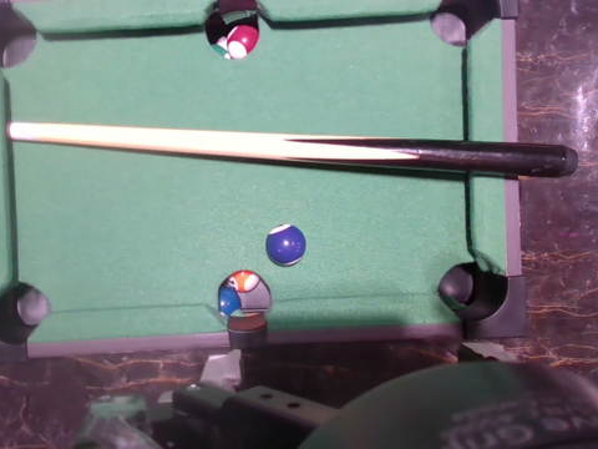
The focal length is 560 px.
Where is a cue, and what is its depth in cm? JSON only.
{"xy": [521, 160], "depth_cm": 32.8}
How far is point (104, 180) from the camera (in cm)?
36.7
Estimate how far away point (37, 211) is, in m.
0.368
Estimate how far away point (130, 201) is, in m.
0.368
